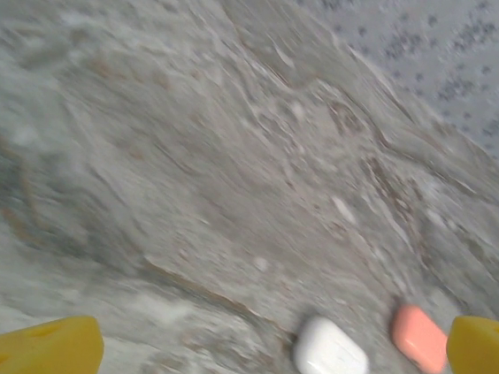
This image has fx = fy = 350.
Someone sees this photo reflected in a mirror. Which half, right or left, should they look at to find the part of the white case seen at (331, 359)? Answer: left
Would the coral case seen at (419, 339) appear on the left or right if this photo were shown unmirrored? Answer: right
